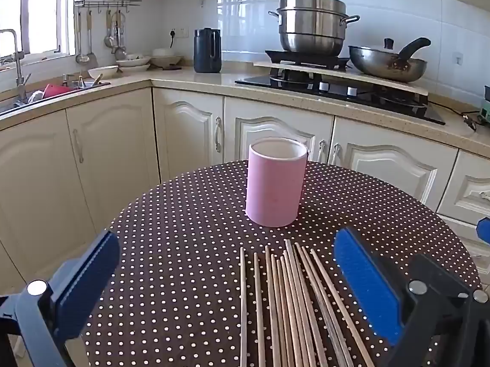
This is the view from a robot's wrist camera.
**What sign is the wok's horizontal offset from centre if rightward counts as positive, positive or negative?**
Positive.

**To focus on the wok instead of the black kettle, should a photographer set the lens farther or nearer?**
Nearer.

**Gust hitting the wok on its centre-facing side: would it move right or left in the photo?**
Right.

